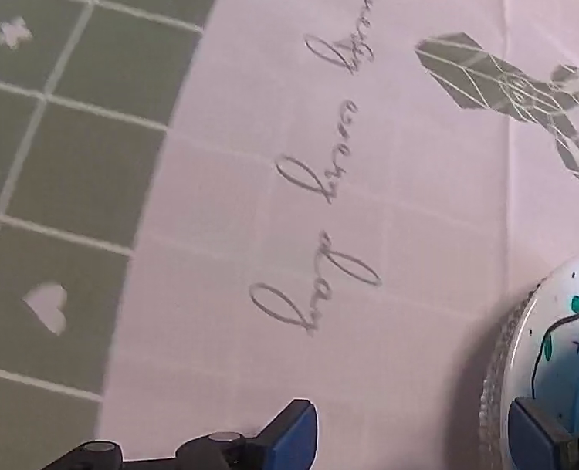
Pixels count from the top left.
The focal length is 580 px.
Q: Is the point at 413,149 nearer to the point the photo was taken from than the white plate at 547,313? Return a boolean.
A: False
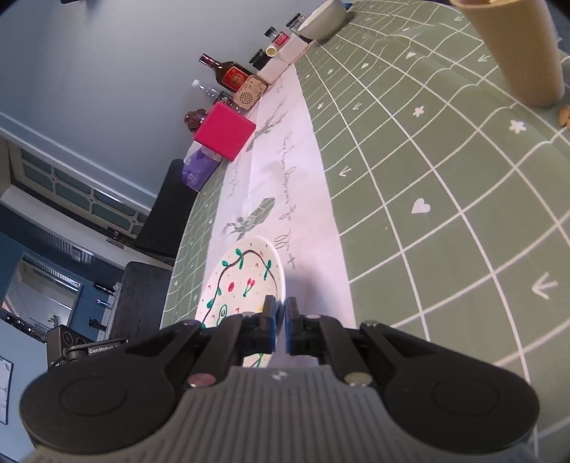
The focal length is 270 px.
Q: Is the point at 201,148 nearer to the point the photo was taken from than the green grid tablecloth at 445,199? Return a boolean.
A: False
